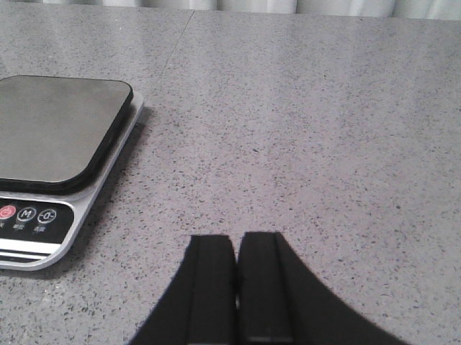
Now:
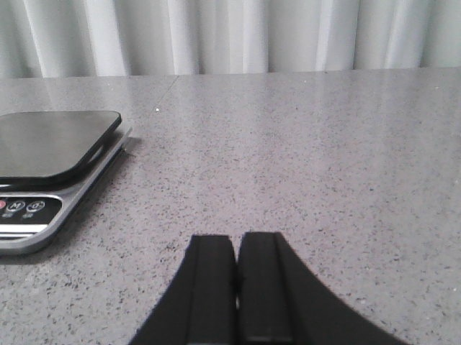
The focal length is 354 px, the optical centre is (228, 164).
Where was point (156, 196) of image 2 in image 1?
[171, 197]
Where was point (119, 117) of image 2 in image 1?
[130, 92]
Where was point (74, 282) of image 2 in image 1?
[90, 308]
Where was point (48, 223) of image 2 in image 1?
[61, 242]
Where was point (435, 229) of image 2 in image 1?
[459, 269]
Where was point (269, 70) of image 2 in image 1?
[297, 11]
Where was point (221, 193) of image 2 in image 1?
[238, 198]
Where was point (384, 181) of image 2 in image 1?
[412, 195]
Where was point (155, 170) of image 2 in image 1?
[170, 159]
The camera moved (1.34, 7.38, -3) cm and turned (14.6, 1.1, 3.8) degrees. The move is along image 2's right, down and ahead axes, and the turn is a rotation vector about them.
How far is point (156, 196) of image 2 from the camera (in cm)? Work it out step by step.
Same point in image 1: (171, 197)
Lens distortion: small
Without the rotation = (171, 197) rotated by (-14.6, -1.1, -3.8) degrees = (166, 297)
Parallax in y = 297 - 196 = 101 px
Pixels from centre = 297 - 164 = 133 px
Depth = (focal length * move down - pixels from centre * move ahead) / parallax = (354 * 7.38 - 133 * (-3)) / 101 = (2612.52 - (-399)) / 101 = 3011.52 / 101 = 29.8 cm
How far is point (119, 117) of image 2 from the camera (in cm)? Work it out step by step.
Same point in image 1: (130, 92)
Lens distortion: small
Without the rotation = (130, 92) rotated by (-14.6, -1.1, -3.8) degrees = (123, 190)
Parallax in y = 190 - 117 = 73 px
Pixels from centre = 190 - 164 = 26 px
Depth = (focal length * move down - pixels from centre * move ahead) / parallax = (354 * 7.38 - 26 * (-3)) / 73 = (2612.52 - (-78)) / 73 = 2690.52 / 73 = 36.9 cm
